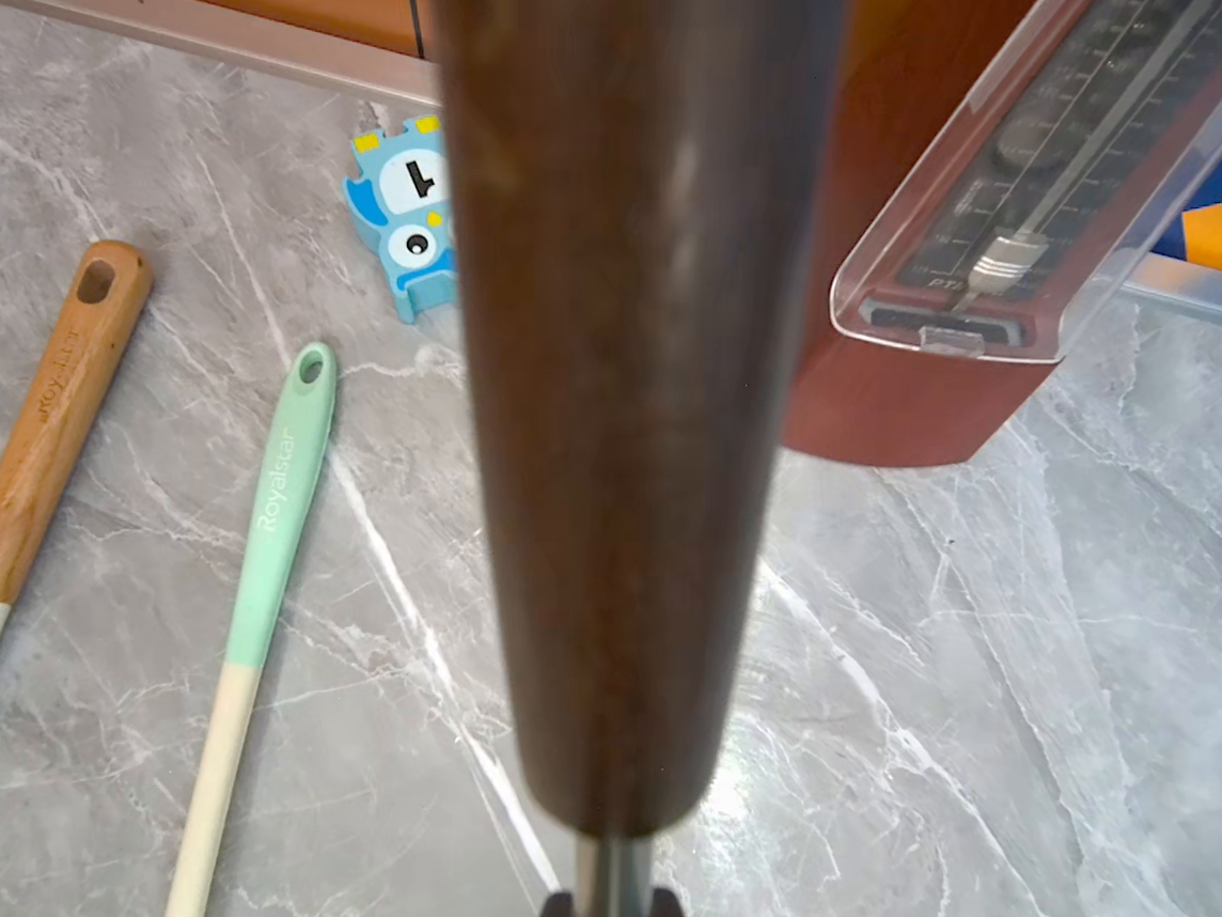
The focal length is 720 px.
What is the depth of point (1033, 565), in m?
0.282
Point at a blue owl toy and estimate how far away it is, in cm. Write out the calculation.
Location: (397, 197)
Opposite edges: (388, 136), (418, 313)
Apparent size = √((418 - 388)² + (313 - 136)²) = 180 px
Actual size ≈ 6.6 cm
Depth = focal length × actual size / apparent size = 720 × 6.6 / 180 = 26.4 cm
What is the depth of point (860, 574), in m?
0.273
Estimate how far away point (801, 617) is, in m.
0.266
